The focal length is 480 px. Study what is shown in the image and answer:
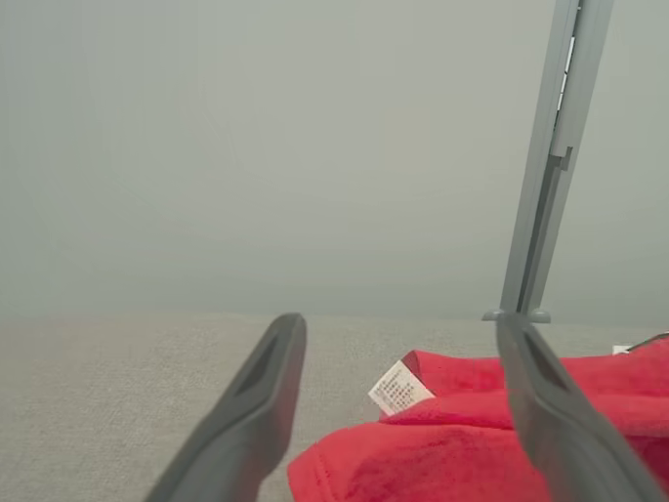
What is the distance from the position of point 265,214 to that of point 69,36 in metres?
0.304

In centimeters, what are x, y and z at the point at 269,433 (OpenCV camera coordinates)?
(-1.0, 3.0, 7.8)

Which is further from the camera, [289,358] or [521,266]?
[521,266]

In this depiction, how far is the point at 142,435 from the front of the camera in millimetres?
291

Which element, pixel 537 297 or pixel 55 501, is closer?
pixel 55 501

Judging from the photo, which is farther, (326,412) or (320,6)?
(320,6)

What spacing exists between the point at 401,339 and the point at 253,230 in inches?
14.26

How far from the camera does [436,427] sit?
0.711 feet

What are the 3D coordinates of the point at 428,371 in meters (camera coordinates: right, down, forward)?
(0.059, 0.076, 0.292)

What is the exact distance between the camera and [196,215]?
2.314ft

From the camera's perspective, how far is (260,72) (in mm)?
636

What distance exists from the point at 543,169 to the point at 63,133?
63.5 centimetres

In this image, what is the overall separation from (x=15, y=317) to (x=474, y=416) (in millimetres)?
775

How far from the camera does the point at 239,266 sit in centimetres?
72.8

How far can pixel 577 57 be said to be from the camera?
598 mm

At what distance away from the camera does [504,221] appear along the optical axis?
68.0cm

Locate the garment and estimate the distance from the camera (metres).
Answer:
[665,429], 0.203 metres

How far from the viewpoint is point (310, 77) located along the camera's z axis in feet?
2.079
